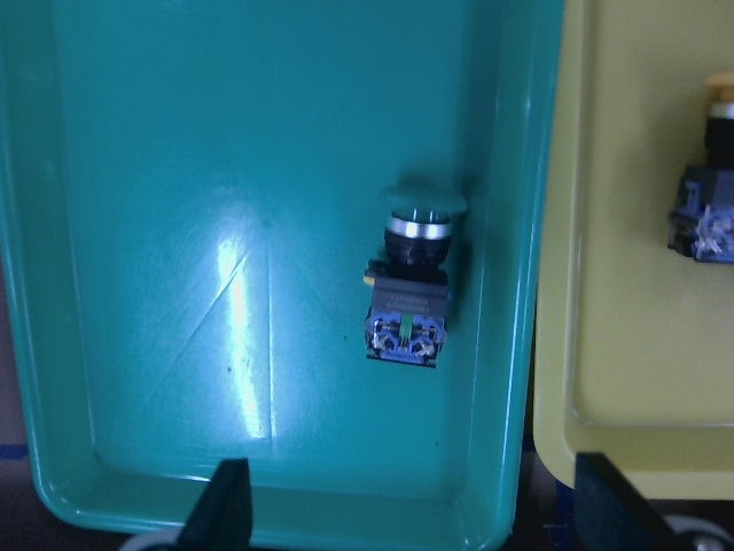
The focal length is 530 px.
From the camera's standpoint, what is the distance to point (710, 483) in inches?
9.50

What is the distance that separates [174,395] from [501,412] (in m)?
0.169

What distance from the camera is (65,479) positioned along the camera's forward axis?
0.943 ft

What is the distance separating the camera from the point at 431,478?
280 millimetres

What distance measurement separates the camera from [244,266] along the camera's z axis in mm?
265

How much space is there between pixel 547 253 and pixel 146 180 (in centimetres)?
19.1

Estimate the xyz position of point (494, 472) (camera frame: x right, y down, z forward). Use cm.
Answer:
(6.0, 9.4, 25.4)

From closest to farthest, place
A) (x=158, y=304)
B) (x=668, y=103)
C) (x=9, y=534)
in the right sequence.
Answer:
(x=668, y=103)
(x=158, y=304)
(x=9, y=534)

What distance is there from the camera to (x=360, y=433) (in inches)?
11.00

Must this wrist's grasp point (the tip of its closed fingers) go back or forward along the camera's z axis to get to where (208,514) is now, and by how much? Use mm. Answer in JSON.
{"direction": "back", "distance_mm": 45}

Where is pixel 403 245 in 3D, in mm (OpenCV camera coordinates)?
(14, -13, 222)

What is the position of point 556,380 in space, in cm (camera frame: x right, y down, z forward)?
(8.3, 4.7, 23.7)

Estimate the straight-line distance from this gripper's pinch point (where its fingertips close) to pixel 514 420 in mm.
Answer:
99

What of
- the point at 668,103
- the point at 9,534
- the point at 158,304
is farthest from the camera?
the point at 9,534

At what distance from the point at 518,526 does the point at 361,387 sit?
0.383 feet

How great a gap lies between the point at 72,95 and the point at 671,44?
0.273m

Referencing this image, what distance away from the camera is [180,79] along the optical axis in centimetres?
24.8

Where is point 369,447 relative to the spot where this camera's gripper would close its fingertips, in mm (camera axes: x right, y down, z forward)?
(-12, 32, 120)

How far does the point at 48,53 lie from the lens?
252 mm

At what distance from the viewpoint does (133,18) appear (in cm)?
24.4

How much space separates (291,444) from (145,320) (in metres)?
0.101

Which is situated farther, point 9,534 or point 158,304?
point 9,534

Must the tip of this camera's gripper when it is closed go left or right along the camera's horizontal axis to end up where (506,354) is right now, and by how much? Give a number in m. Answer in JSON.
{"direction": "right", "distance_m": 0.049}

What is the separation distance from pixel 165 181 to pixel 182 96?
4.1 centimetres

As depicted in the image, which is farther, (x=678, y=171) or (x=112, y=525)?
(x=112, y=525)

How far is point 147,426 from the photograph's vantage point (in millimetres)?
291

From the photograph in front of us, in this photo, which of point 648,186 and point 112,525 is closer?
point 648,186
